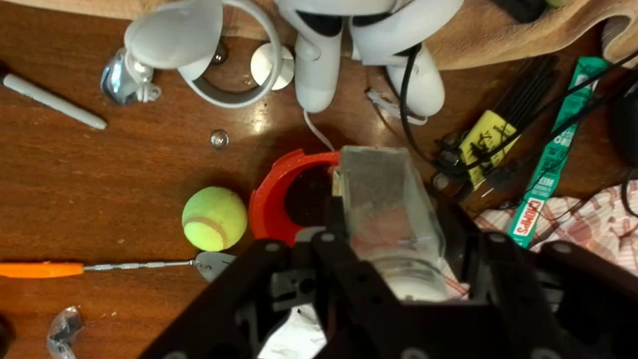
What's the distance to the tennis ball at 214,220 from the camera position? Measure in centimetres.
34.1 cm from the camera.
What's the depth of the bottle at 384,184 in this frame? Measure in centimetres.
Its depth is about 17.6 cm.
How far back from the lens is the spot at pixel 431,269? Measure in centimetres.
It's 14.0 cm away.
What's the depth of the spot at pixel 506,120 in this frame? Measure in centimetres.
It's 37.6 cm away.
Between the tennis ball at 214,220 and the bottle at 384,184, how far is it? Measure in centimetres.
Best guess: 21.4 cm.
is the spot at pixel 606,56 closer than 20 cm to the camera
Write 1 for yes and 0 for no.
0
